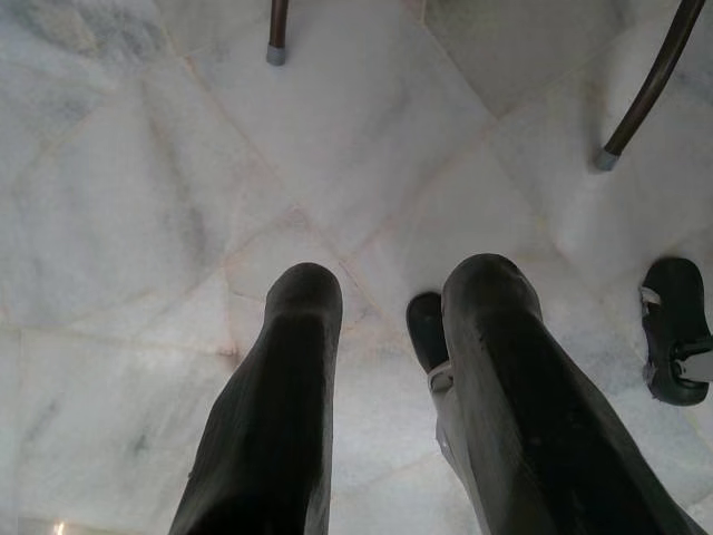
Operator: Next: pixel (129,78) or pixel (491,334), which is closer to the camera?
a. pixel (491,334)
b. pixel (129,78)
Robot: a.
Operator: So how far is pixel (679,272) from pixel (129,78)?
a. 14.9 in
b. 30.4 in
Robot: b.
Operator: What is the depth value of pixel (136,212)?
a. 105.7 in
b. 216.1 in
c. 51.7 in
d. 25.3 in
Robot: d.
